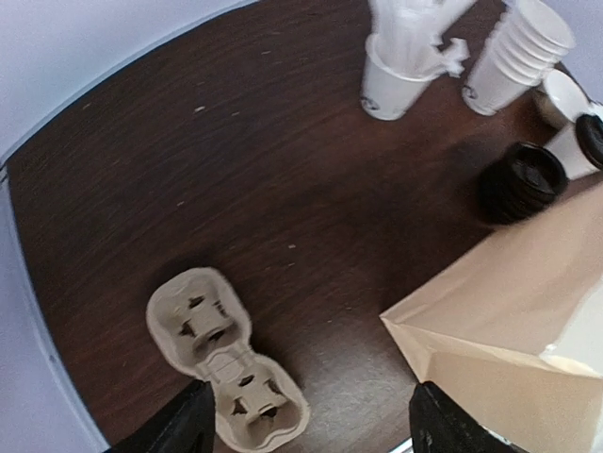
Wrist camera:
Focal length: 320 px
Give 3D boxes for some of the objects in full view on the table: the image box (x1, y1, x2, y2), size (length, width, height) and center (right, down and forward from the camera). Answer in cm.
- stack of black lids: [479, 143, 568, 225]; [10.5, 8.2, 10.6]; [28.1, -5.9, 34.8] cm

